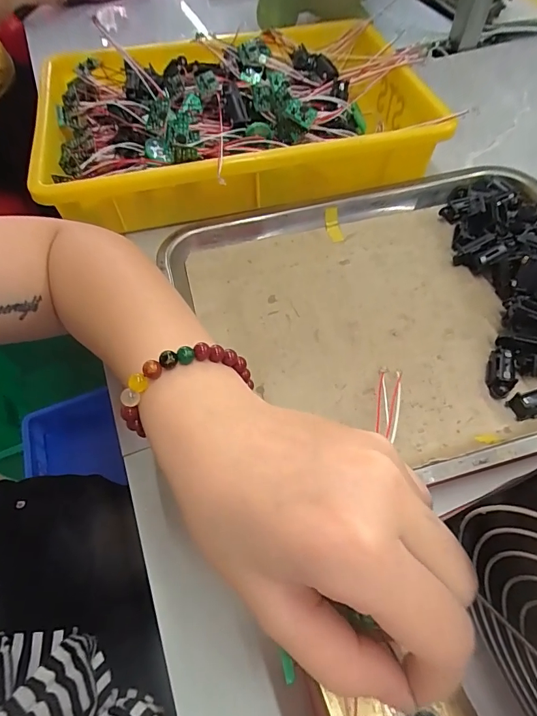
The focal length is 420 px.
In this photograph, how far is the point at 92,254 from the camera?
0.858ft

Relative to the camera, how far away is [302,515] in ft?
0.394

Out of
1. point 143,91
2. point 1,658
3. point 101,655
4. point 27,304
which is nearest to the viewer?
point 27,304

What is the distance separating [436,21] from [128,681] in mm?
1008

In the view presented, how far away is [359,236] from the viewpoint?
1.242 feet

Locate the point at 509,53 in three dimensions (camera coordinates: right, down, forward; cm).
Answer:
(33.5, -42.4, 58.3)

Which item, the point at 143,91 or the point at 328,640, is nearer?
the point at 328,640

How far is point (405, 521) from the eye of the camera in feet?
0.396

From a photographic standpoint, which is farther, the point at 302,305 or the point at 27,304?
the point at 302,305

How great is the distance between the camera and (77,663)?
0.916 ft

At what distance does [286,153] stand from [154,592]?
1.094 feet

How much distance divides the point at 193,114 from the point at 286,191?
0.352ft

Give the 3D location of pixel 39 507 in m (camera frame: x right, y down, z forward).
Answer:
(-0.224, 0.147, 0.408)

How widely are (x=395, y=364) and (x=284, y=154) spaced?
19.7 centimetres

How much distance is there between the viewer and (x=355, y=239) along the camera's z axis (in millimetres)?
377

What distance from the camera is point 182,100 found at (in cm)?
39.7

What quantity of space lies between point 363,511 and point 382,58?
1.625ft

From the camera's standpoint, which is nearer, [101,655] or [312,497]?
[312,497]

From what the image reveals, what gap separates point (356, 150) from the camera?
1.186ft

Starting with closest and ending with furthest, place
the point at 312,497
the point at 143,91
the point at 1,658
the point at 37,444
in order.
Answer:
the point at 312,497
the point at 1,658
the point at 143,91
the point at 37,444

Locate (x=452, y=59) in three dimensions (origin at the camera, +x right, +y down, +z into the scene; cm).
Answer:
(25.5, -41.4, 58.1)

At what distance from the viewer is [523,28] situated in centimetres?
59.6

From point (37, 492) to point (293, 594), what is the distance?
38.5 cm
